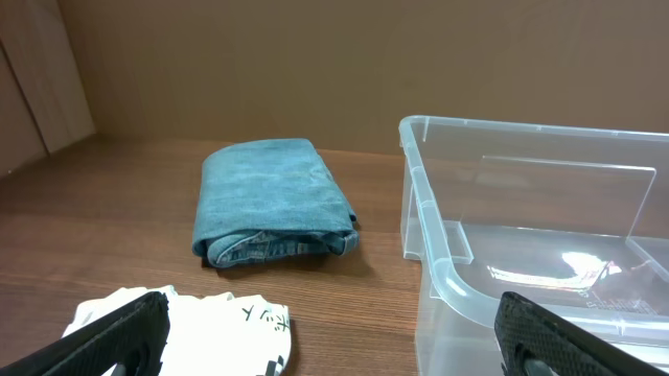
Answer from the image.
Along the approach axis only, how far from the fingertips to the white garment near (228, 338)? 10.0cm
Distance from the end of the fingers to the blue cloth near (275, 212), please. 26.6cm
What's the left-right separation from the fingertips to the white garment? left by 7.7cm
